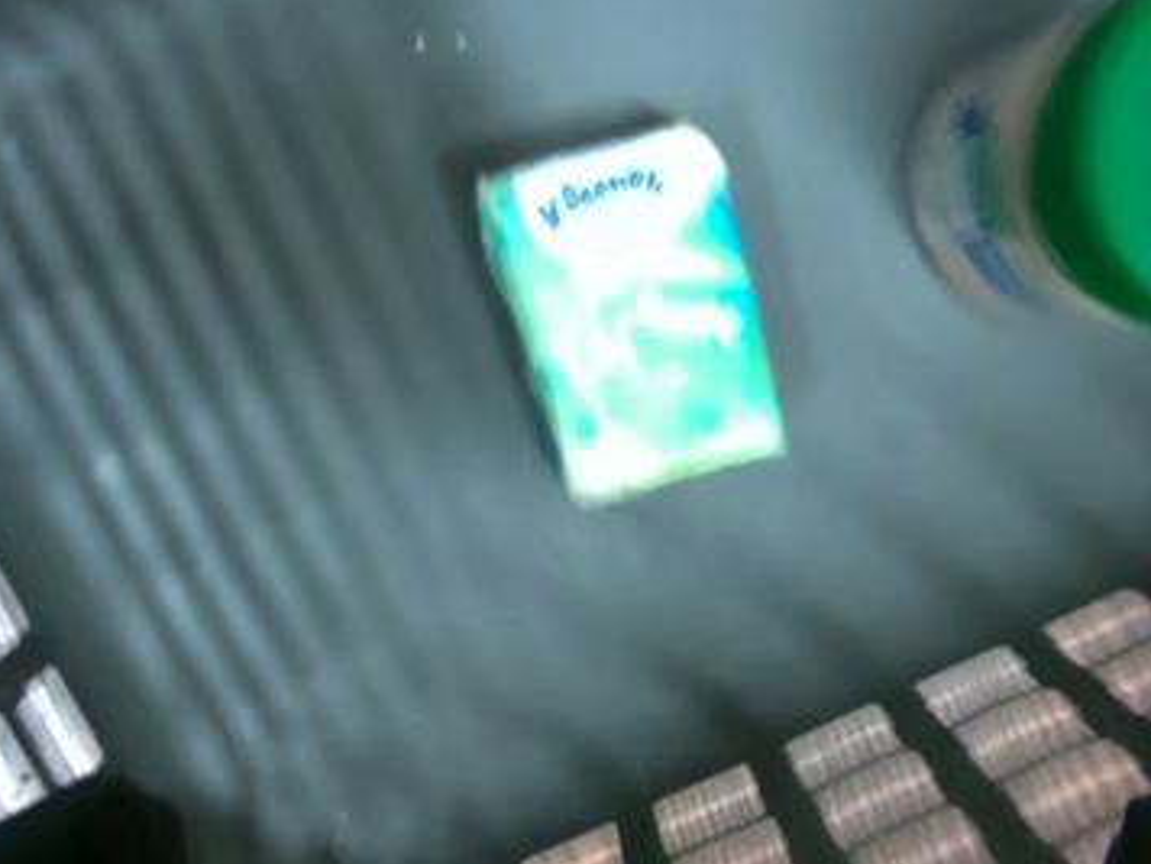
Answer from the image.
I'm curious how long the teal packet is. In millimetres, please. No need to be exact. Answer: 74
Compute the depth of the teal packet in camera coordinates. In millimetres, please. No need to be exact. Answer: 228
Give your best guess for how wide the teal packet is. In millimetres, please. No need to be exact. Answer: 51
